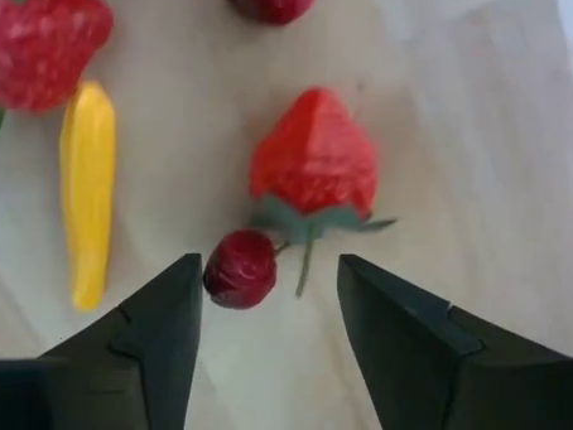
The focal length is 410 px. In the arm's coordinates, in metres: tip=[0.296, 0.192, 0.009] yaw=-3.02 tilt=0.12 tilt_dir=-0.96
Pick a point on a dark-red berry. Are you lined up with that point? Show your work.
Dark-red berry: pixel (242, 269)
Going straight down, the gripper lands at: (279, 249)
Gap right in the image ≈ -0.009 m
Gap up in the image ≈ 0.005 m, after correcting for the viewing angle (in raw pixels, the point is below the landing spot)
Image right, in the arm's axes = (cos(yaw), sin(yaw)) = (cos(-3.02), sin(-3.02)) = (-0.993, -0.121)
Image up, in the arm's axes = (-sin(yaw), cos(yaw)) = (0.121, -0.993)
Move = gap right · image right + gap up · image up = -0.009 · (-0.993, -0.121) + 0.005 · (0.121, -0.993) = (0.010, -0.004) m
Goal = tip + move = (0.296, 0.192) + (0.010, -0.004) = (0.306, 0.188) m
Distance to move = √(0.010² + (-0.004)²) = 0.011 m
Lined up (within 0.02 m)? 0.011 < 0.02, so yes
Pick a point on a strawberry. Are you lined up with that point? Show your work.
Strawberry: pixel (316, 155)
Going straight down, the gripper lands at: (279, 249)
Gap right in the image ≈ 0.006 m
Gap up in the image ≈ 0.033 m
Image right, in the arm's axes = (cos(yaw), sin(yaw)) = (cos(-3.02), sin(-3.02)) = (-0.993, -0.121)
Image up, in the arm's axes = (-sin(yaw), cos(yaw)) = (0.121, -0.993)
Move = gap right · image right + gap up · image up = 0.006 · (-0.993, -0.121) + 0.033 · (0.121, -0.993) = (-0.002, -0.033) m
Goal = tip + move = (0.296, 0.192) + (-0.002, -0.033) = (0.294, 0.159) m
Distance to move = √((-0.002)² + (-0.033)²) = 0.033 m
Lined up (within 0.02 m)? 0.033 ≥ 0.02, so no
